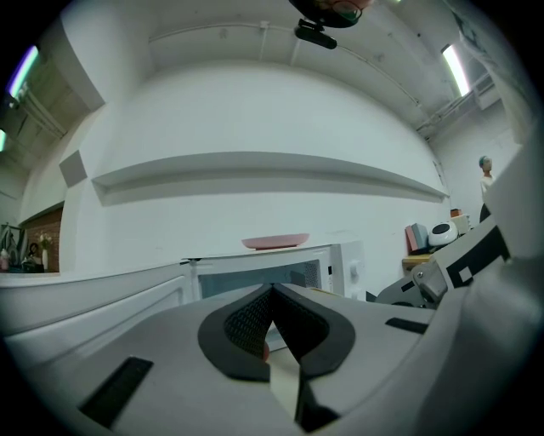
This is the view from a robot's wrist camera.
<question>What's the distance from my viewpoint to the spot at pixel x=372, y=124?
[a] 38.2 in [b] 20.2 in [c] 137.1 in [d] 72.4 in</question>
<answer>[a] 38.2 in</answer>
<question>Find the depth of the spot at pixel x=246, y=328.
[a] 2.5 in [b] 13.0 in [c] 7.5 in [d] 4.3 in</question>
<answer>[a] 2.5 in</answer>
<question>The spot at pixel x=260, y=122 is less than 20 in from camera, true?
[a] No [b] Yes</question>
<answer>[a] No</answer>
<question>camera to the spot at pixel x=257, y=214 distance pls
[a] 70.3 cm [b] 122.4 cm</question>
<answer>[a] 70.3 cm</answer>
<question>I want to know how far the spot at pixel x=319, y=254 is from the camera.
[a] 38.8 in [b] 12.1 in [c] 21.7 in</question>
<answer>[b] 12.1 in</answer>
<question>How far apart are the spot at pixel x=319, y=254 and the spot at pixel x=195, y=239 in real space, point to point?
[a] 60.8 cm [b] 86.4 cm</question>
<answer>[a] 60.8 cm</answer>
